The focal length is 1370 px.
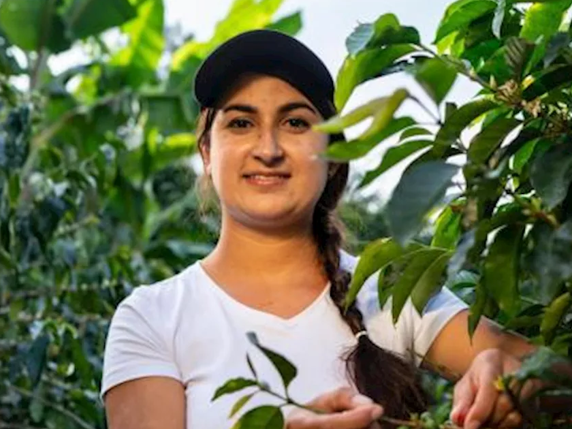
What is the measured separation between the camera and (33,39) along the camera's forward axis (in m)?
5.29

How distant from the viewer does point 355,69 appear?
1.13 m

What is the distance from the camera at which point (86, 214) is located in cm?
415

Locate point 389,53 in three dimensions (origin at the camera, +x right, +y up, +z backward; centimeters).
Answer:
(9, 13, -112)

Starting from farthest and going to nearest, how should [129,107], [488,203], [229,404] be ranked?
1. [129,107]
2. [229,404]
3. [488,203]

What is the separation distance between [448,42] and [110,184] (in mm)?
2440

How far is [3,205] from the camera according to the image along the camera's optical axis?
10.5 feet

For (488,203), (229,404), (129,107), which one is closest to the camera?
(488,203)

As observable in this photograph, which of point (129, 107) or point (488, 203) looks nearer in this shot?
point (488, 203)

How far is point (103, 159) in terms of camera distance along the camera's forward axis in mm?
3643

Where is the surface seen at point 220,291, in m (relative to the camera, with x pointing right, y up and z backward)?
(-0.07, -0.08, -1.41)

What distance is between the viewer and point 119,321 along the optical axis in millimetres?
1371

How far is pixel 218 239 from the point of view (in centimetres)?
151

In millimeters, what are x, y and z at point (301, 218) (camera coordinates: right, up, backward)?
(16, -5, -1420)

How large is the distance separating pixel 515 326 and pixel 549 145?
0.19 meters

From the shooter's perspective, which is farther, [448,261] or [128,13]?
[128,13]

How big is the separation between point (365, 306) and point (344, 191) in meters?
0.22

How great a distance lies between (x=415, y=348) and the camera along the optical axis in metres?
1.36

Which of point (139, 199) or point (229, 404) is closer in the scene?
point (229, 404)

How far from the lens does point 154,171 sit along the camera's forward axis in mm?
6330

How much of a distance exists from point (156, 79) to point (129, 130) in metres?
1.23

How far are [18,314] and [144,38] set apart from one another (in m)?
2.88

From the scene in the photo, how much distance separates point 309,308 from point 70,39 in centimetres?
408
